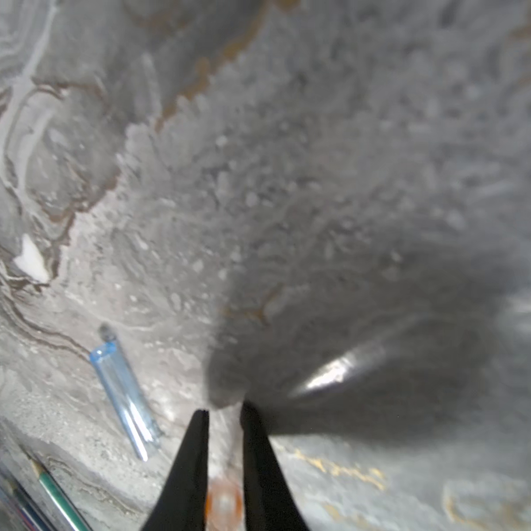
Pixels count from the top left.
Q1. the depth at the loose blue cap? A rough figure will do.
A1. 12 cm.

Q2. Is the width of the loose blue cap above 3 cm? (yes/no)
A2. No.

